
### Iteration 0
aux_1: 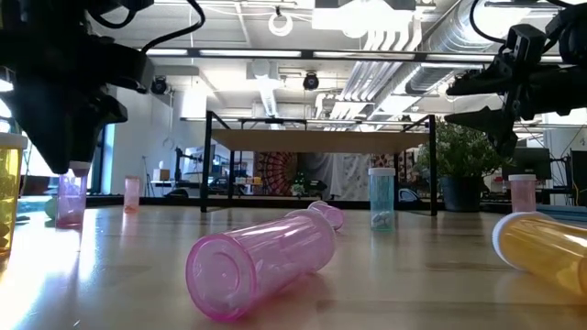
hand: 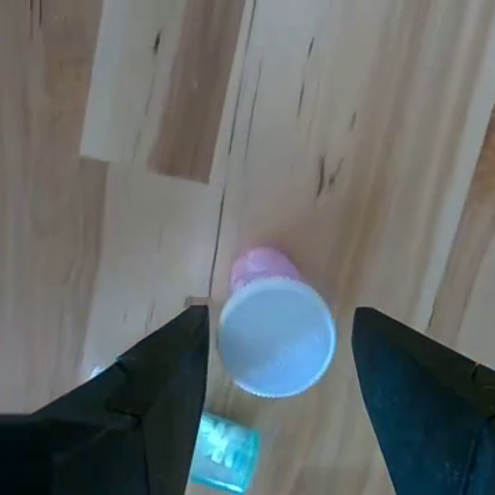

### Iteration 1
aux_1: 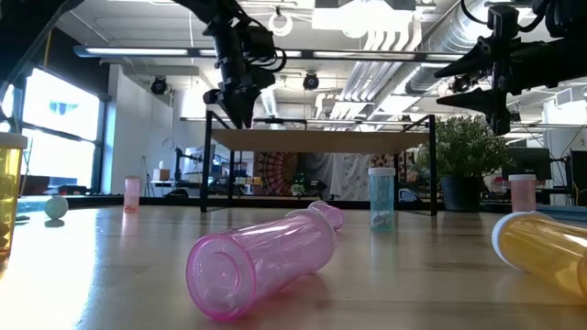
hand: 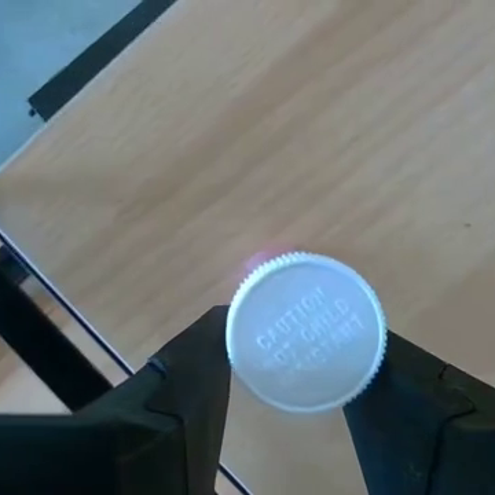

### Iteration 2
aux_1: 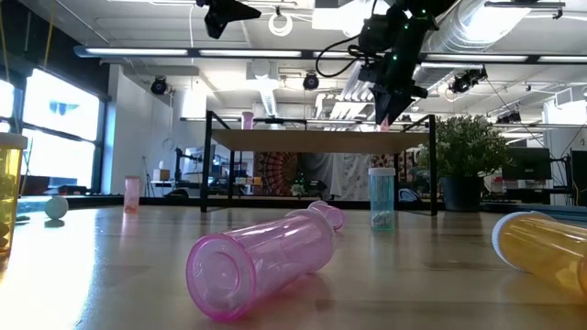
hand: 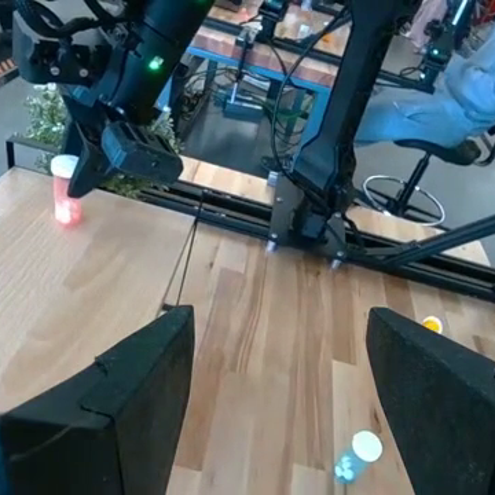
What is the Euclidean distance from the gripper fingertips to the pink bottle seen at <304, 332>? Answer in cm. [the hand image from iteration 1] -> The distance from the fingertips to the pink bottle seen at <304, 332> is 3.5 cm.
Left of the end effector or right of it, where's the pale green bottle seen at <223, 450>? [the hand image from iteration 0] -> To reach the pale green bottle seen at <223, 450>, the hand has to go left.
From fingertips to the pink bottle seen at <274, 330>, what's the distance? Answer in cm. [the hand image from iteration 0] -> From the end effector fingertips to the pink bottle seen at <274, 330> it is 1.2 cm.
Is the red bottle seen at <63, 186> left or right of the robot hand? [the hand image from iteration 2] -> To bring the tool in line with the red bottle seen at <63, 186>, nudge it left.
